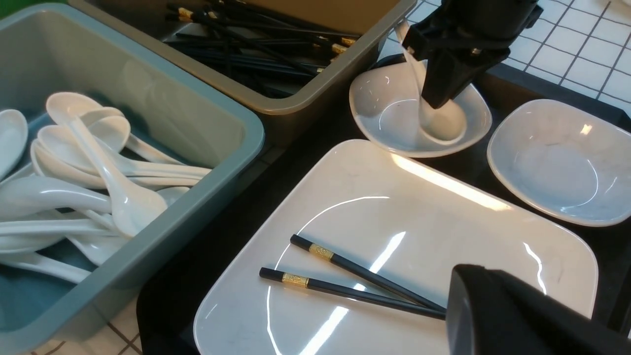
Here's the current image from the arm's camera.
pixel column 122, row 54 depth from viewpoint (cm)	39
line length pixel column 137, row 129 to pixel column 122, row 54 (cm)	8
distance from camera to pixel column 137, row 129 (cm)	44
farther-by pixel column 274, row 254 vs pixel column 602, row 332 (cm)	27
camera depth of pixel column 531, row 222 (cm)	35
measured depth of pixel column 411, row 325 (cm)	32
